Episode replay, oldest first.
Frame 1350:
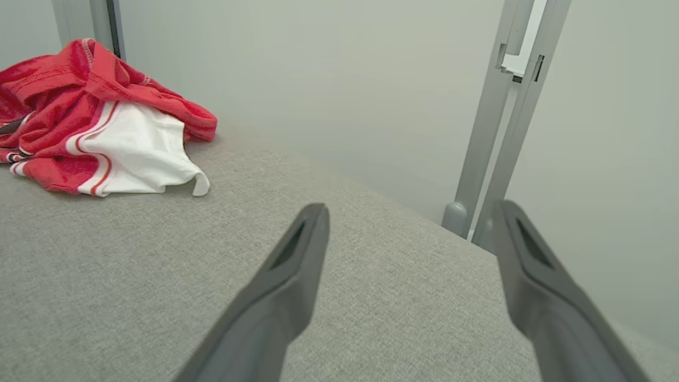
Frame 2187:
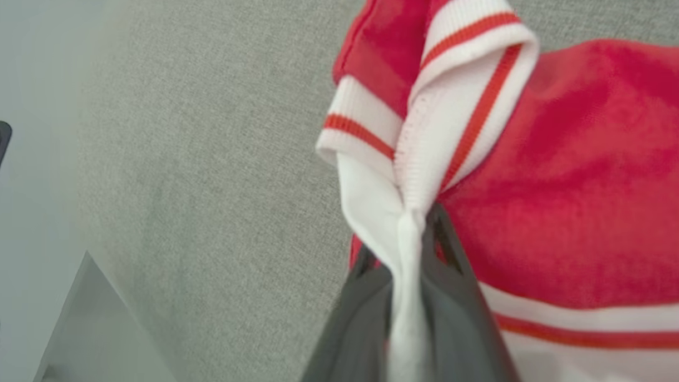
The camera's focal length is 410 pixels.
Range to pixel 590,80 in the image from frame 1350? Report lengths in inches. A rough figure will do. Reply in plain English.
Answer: Looks like 19 inches.
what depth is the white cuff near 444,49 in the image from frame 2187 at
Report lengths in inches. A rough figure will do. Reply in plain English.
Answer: Around 4 inches.
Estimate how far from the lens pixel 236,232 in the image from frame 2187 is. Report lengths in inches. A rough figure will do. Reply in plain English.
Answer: Roughly 9 inches from the viewpoint.
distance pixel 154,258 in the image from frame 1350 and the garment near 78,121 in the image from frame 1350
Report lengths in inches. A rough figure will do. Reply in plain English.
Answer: Roughly 7 inches in a straight line.
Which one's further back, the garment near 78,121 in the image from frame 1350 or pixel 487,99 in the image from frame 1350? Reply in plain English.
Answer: Pixel 487,99 in the image from frame 1350 is more distant.
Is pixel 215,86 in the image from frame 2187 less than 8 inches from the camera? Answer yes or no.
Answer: No.
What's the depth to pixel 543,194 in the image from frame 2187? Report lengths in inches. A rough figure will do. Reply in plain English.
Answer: It's roughly 5 inches from the lens.
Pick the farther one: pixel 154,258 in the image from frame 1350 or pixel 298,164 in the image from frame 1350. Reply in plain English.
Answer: Farther: pixel 298,164 in the image from frame 1350
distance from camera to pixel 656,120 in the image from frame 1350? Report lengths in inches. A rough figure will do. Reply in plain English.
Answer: I'd say 17 inches.
